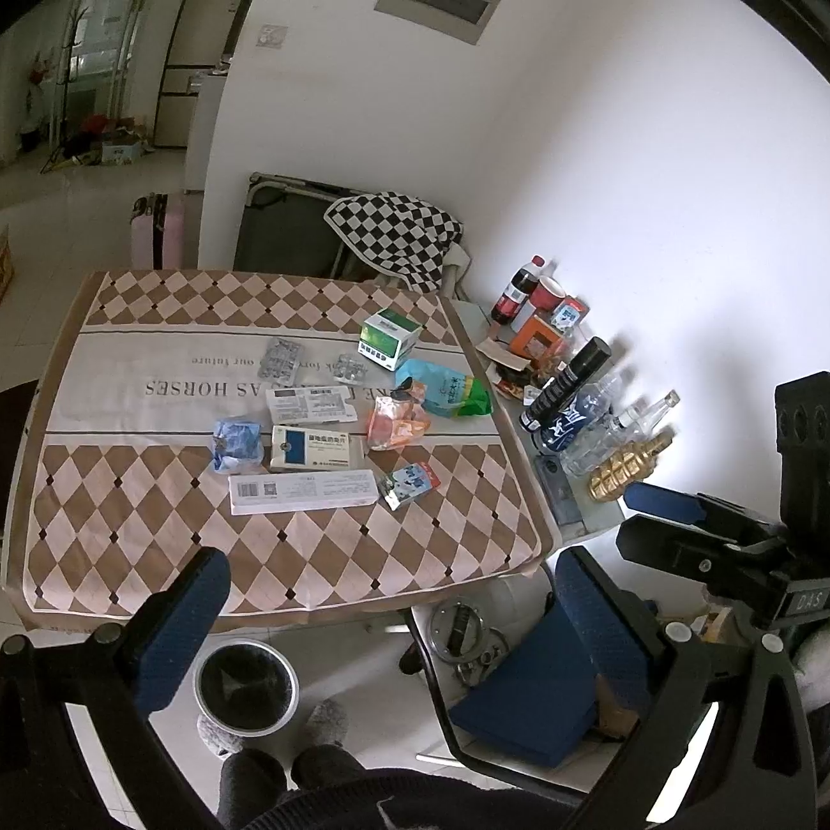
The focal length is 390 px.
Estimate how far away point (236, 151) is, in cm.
106.0
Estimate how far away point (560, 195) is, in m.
0.909
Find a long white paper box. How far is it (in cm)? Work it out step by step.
Location: (303, 491)
Edge pixels: (228, 495), (377, 487)
Apparent size = √((377 − 228)² + (495 − 487)²) = 149 px
True size ≈ 17.6 cm
Depth = focal length × true size ÷ apparent size = 390 × 17.6 ÷ 149 = 46.1 cm
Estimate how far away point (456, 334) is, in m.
0.694
